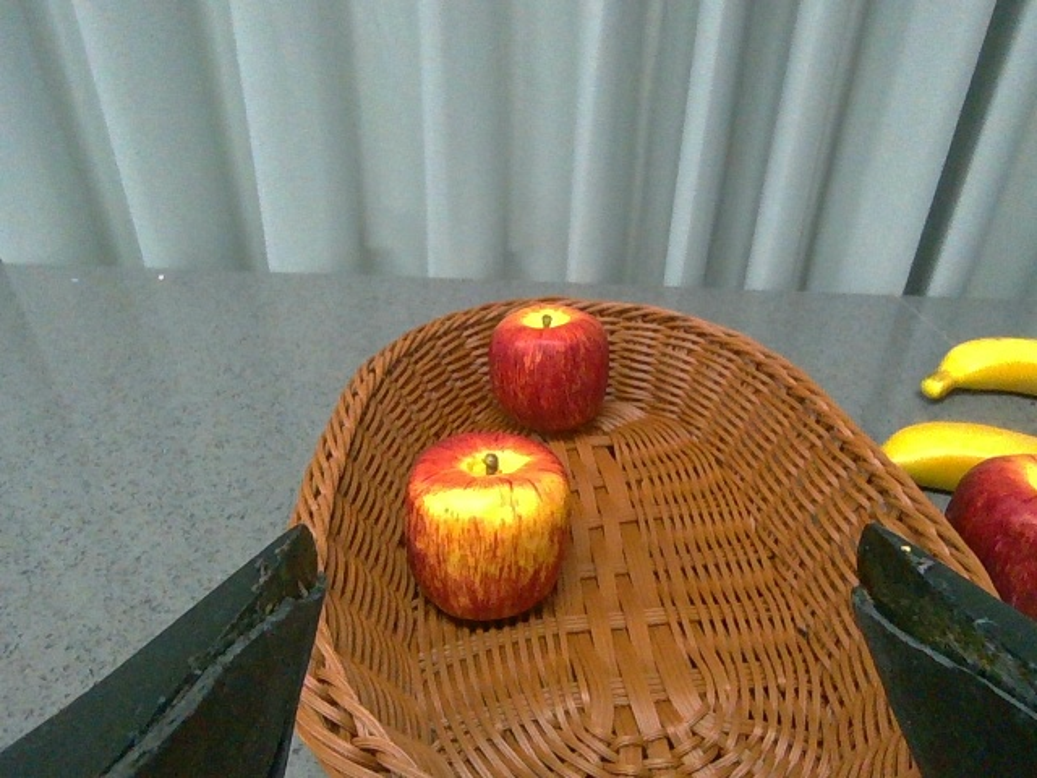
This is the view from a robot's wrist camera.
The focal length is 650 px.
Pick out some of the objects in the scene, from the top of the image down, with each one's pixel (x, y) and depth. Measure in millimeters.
- yellow banana: [987, 363]; 454 mm
- red apple: [550, 363]; 339 mm
- yellow banana: [935, 454]; 352 mm
- red apple: [994, 506]; 271 mm
- red apple: [486, 530]; 236 mm
- brown wicker basket: [699, 621]; 264 mm

